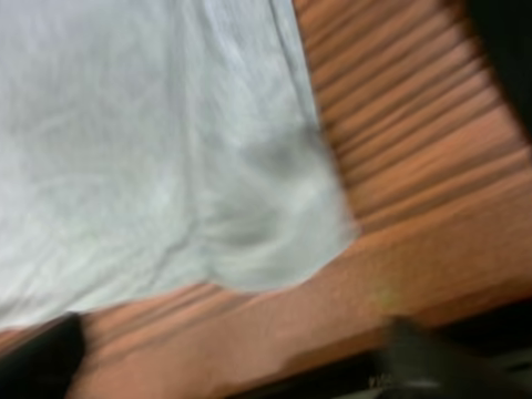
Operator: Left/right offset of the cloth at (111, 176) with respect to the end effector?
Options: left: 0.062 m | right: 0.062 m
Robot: left: 0.062 m
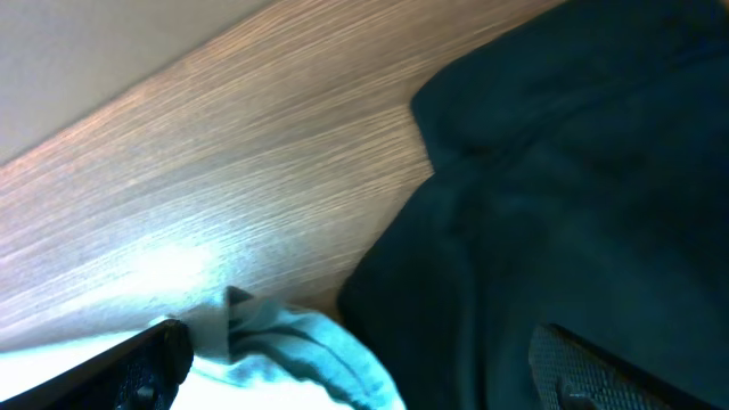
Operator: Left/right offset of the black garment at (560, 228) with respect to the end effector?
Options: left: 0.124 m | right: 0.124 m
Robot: right: 0.124 m
